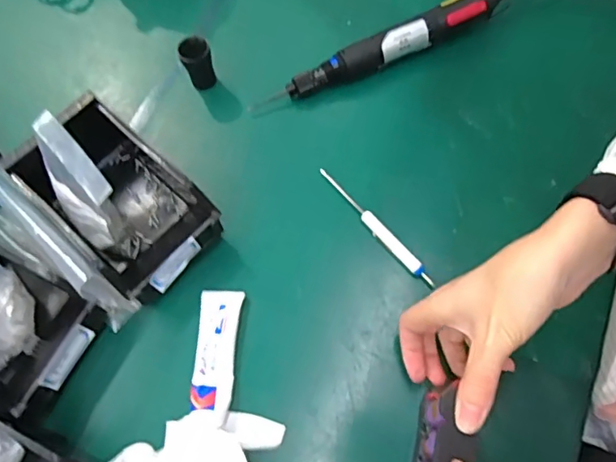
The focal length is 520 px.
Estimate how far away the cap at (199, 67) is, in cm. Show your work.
Edge pixels: (189, 36), (204, 91)
Actual span ≈ 5.9 cm
Apparent span = √((204 - 189)² + (91 - 36)²) = 57 px
Distance from the camera = focal length × actual span / apparent span = 520 × 5.9 / 57 = 53.8 cm
